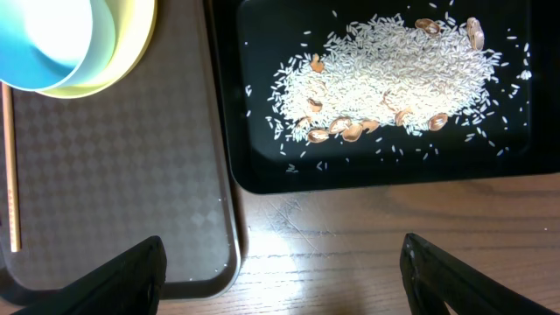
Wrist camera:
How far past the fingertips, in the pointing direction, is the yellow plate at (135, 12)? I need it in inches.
9.0 in
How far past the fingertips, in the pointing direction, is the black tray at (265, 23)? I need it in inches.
8.6 in
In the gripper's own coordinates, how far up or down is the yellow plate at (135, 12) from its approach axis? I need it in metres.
0.084 m up
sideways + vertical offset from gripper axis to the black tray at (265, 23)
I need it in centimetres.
1.2 cm to the left / 7.4 cm up
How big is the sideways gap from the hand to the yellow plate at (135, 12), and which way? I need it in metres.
0.137 m to the left
